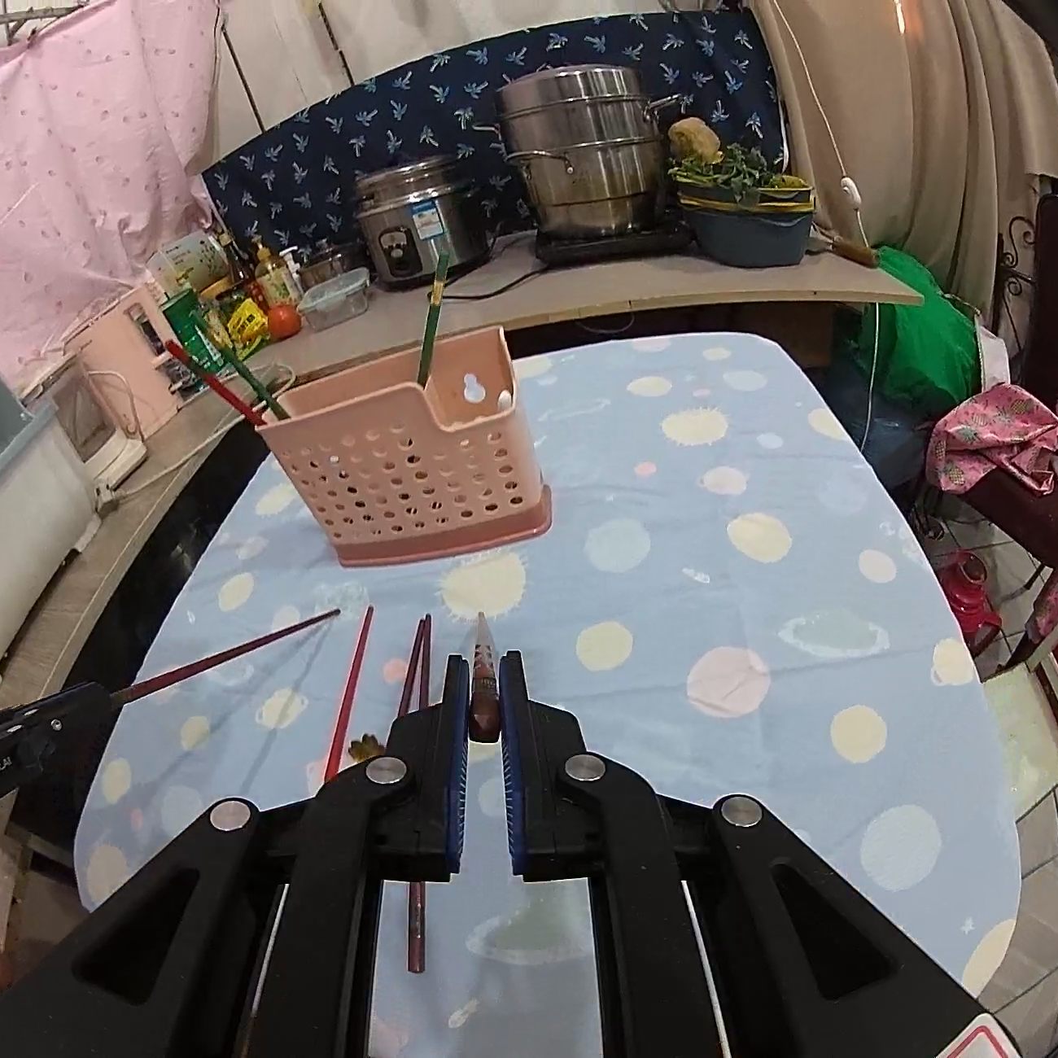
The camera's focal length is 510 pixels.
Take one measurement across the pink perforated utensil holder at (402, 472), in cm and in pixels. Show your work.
Real size ≈ 16.1 cm
Edge pixels: (375, 359), (433, 557)
Size in pixels = √((433 - 375)² + (557 - 359)²) = 206 px
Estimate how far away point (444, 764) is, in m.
0.08
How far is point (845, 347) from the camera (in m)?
0.71
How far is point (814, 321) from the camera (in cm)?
65.7
